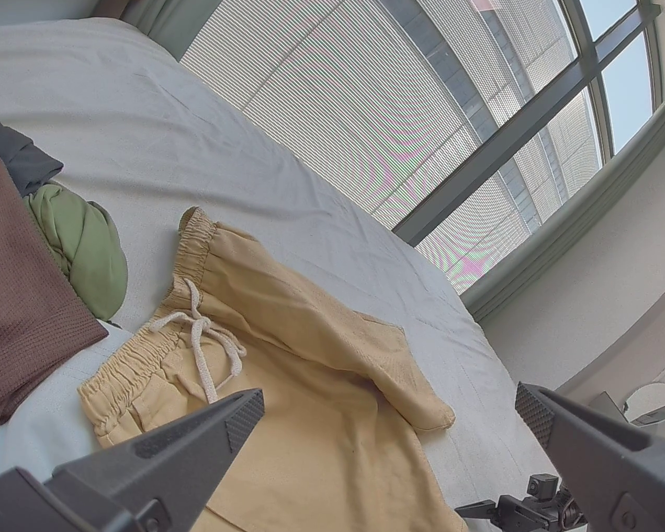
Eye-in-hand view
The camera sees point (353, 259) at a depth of 684 millimeters.
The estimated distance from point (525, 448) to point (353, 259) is 710 millimeters.
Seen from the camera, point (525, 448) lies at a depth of 536 millimeters.
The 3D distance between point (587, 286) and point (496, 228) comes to 870 millimeters.
